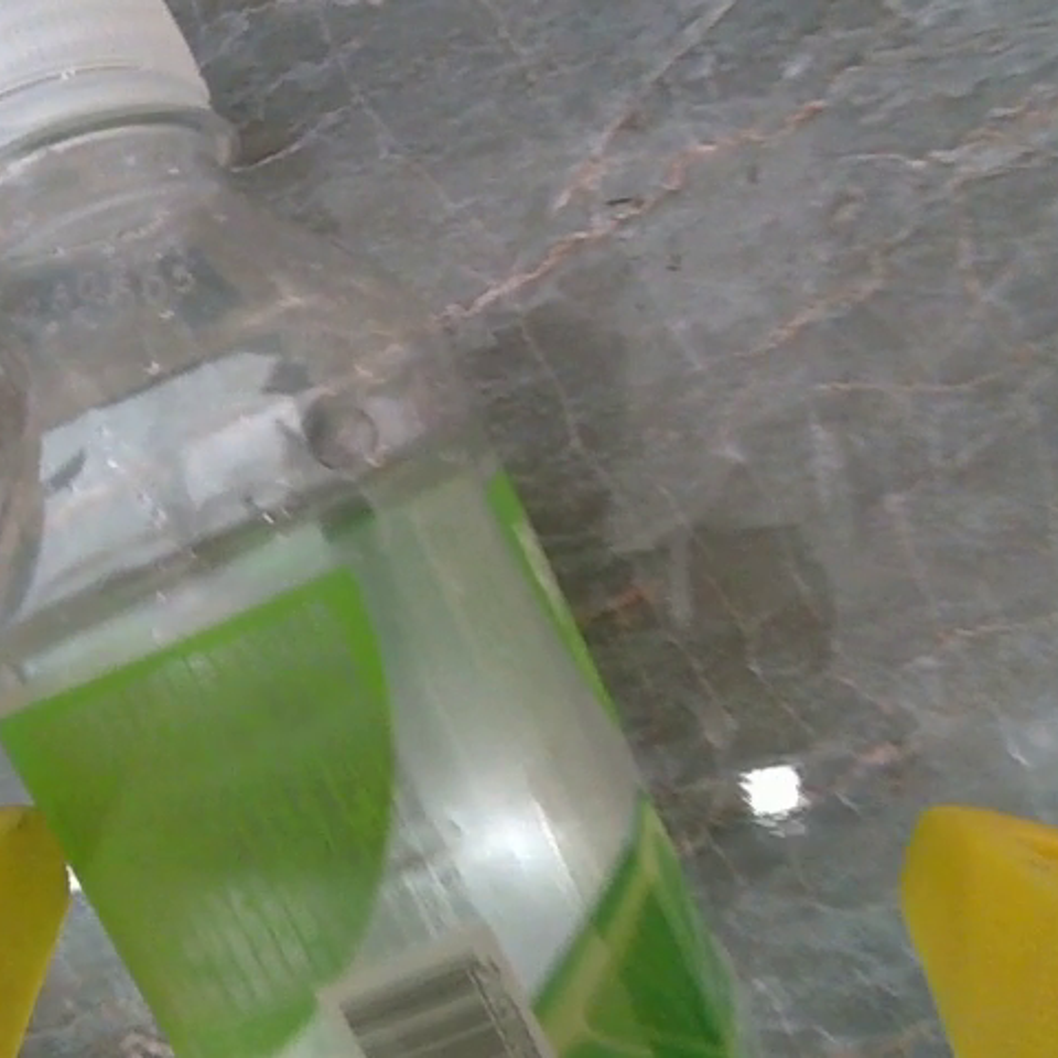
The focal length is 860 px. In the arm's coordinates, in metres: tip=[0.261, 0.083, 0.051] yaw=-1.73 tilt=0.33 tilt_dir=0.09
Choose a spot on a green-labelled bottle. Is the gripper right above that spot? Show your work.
Green-labelled bottle: at (250, 728)
Where the gripper would land: (481, 845)
Offset right in the picture: about -0.018 m
Offset up in the picture: about 0.021 m
Picture right, in the arm's axes = (cos(yaw), sin(yaw)) = (cos(-1.73), sin(-1.73)) = (-0.159, -0.987)
Picture up, in the arm's axes = (-sin(yaw), cos(yaw)) = (0.987, -0.159)
Move = offset right * picture right + offset up * picture up = -0.018 * (-0.159, -0.987) + 0.021 * (0.987, -0.159) = (0.024, 0.014) m
New position = tip + move = (0.261, 0.083) + (0.024, 0.014) = (0.285, 0.097) m
Length of the move = sqrt(0.024^2 + 0.014^2) = 0.028 m
Lined up (within 0.02 m)? 0.028 >= 0.02, so no
